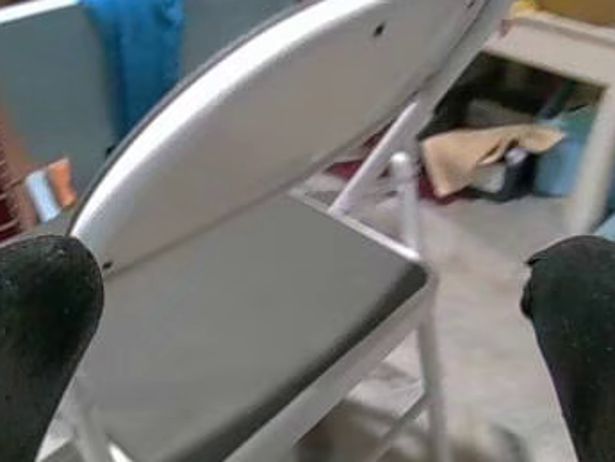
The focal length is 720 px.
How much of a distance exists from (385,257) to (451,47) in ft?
0.862

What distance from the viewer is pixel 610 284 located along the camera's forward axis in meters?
0.087

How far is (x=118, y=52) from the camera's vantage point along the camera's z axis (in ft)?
2.454

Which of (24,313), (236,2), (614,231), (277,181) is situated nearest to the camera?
(24,313)

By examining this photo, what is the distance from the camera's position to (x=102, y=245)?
13.97 inches

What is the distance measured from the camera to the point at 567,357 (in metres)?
0.094

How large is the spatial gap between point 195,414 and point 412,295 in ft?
0.839

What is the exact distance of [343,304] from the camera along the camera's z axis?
70.6 centimetres

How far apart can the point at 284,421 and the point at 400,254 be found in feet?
0.802

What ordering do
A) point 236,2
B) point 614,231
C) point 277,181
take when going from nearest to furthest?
point 277,181 → point 236,2 → point 614,231

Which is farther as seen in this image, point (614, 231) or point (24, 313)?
point (614, 231)

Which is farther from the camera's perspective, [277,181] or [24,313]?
[277,181]

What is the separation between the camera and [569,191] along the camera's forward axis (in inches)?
59.78

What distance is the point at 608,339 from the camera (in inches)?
3.28

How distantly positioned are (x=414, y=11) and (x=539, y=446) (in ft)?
2.597

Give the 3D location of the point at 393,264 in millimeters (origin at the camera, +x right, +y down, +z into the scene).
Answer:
(87, 35, 760)

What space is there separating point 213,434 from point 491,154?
41.10 inches

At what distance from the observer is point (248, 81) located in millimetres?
336

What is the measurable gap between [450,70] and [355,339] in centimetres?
25.4

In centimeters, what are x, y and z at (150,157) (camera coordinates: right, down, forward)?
(-7.3, -3.4, 33.1)

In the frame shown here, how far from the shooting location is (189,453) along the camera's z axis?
22.47 inches

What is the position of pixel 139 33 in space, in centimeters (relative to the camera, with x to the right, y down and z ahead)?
(-17.7, -20.8, 74.6)
